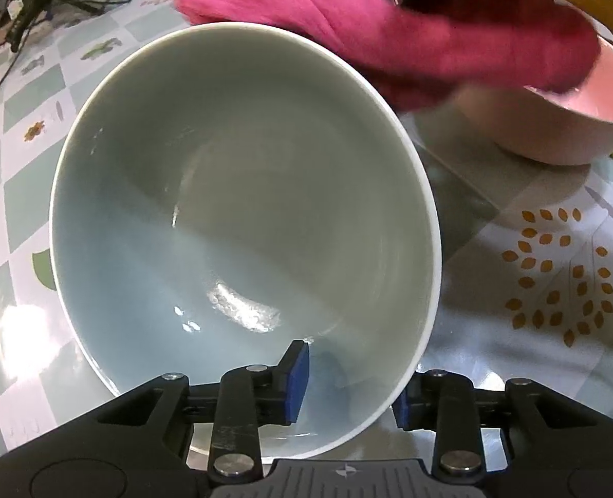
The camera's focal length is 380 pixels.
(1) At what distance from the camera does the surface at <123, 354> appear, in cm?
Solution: 14.7 cm
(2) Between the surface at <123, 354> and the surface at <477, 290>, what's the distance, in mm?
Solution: 180 mm
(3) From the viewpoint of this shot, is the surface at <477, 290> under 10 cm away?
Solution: nope
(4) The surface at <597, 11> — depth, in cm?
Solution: 56.2 cm
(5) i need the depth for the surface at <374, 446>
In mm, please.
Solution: 161 mm
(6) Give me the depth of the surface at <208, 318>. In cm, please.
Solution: 17.5 cm
